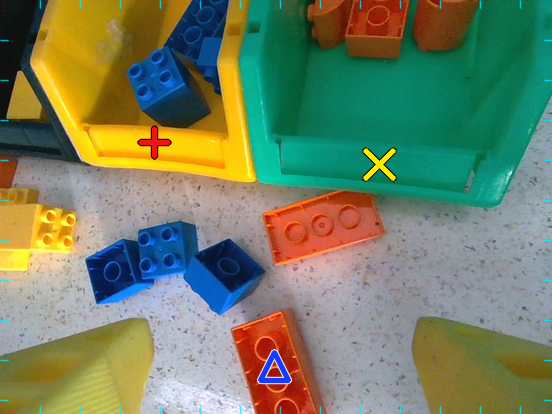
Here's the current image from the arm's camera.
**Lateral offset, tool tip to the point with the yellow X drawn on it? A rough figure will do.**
5 cm right.

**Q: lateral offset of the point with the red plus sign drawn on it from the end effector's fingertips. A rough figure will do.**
7 cm left.

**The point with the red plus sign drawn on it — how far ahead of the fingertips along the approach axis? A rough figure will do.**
12 cm.

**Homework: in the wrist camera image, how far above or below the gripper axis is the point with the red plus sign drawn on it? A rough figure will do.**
2 cm up.

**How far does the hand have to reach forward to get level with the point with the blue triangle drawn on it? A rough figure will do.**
5 cm.

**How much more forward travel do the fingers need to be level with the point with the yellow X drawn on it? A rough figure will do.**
9 cm.

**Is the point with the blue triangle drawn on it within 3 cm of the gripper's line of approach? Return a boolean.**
False

